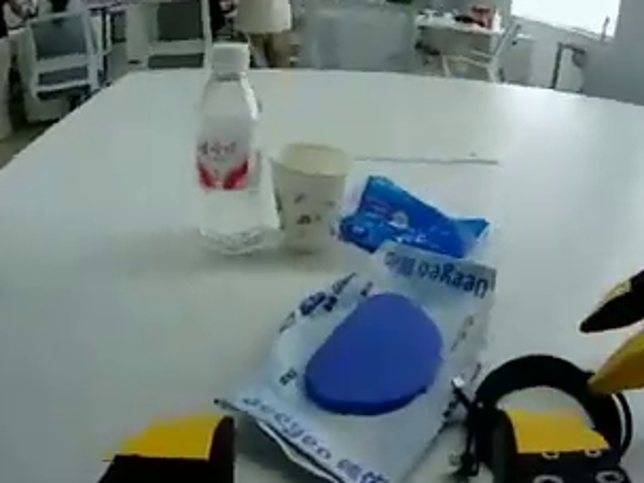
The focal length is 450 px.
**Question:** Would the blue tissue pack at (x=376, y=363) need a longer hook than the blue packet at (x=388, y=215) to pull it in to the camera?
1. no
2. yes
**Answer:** 1

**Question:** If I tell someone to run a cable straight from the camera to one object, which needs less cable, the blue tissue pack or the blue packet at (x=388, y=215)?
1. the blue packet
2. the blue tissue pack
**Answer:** 2

